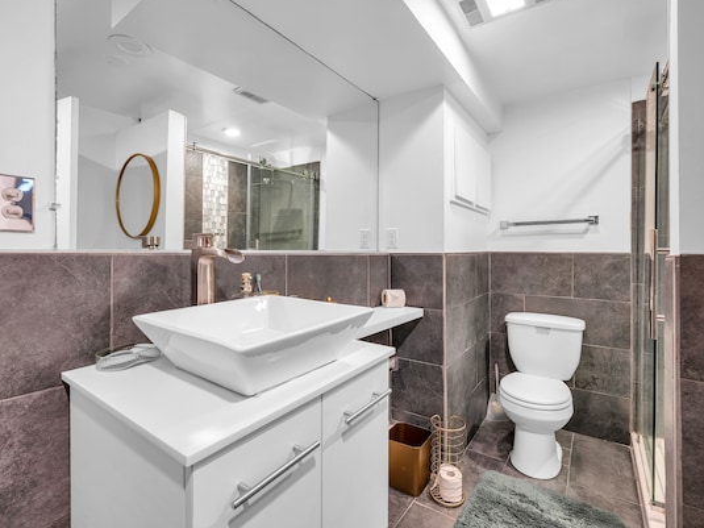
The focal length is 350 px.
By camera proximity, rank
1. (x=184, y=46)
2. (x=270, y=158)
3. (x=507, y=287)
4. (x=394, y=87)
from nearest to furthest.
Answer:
(x=184, y=46), (x=270, y=158), (x=394, y=87), (x=507, y=287)

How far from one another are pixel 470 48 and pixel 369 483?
2.12m

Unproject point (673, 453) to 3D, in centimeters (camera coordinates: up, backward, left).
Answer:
(-55, -101, -94)

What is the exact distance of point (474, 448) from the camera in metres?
2.13

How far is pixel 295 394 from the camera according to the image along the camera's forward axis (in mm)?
814

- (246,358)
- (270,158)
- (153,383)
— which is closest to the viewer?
(246,358)

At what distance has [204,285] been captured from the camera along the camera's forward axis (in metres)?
1.14

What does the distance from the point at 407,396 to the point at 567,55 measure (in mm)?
2146

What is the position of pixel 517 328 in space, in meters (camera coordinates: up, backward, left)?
(-0.42, -2.25, -1.08)

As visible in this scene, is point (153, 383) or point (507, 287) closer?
point (153, 383)

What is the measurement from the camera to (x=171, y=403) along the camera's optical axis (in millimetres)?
759

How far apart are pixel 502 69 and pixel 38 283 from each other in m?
2.42

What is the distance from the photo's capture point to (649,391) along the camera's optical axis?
66.6 inches

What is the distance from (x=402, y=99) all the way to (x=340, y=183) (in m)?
0.64

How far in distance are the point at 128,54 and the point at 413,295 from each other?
160 cm

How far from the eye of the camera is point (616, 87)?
2.19 metres

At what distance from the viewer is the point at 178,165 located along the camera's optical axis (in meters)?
1.21

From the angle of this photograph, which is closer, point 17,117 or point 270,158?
point 17,117

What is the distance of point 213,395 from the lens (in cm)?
80

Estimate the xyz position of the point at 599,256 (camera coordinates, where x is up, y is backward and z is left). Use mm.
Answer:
(52, -2226, -1599)

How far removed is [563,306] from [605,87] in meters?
1.44

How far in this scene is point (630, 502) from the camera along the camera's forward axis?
1.65m

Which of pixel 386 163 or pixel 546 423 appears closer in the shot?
pixel 546 423
